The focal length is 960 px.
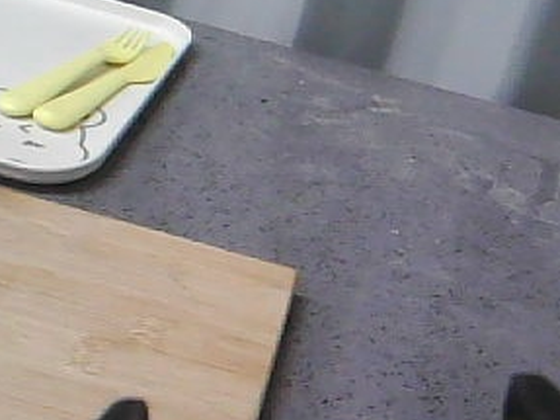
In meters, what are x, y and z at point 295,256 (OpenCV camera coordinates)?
(0.008, 0.024, 0.492)

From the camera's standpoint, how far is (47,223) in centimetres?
43.9

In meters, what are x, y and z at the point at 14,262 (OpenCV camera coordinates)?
(-0.111, 0.022, 0.410)

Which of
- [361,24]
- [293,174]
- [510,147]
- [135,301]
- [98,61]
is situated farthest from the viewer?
[361,24]

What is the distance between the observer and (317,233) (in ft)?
1.70

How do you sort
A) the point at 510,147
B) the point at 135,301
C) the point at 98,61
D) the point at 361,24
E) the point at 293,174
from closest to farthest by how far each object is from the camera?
the point at 135,301, the point at 293,174, the point at 98,61, the point at 510,147, the point at 361,24

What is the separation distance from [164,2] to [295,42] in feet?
0.38

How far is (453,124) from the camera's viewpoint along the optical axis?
0.69 meters

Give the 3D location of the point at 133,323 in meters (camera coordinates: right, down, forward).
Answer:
(-0.059, 0.046, 0.391)

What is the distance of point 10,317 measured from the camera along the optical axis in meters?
0.38

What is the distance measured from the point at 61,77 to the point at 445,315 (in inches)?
11.03

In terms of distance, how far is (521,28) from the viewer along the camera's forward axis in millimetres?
742

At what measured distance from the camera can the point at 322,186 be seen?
1.858 ft

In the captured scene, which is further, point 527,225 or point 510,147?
point 510,147

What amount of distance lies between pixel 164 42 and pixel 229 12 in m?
0.12

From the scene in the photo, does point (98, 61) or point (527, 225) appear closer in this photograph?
point (527, 225)

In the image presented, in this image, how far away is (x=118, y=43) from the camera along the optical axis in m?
0.66

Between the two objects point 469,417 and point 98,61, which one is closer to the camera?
point 469,417

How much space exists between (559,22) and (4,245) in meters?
0.49

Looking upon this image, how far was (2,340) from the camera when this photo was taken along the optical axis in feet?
1.20

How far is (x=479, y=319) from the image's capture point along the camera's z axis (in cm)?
47.7

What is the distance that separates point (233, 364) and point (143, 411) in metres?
0.27

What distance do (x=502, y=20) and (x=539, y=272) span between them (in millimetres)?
283
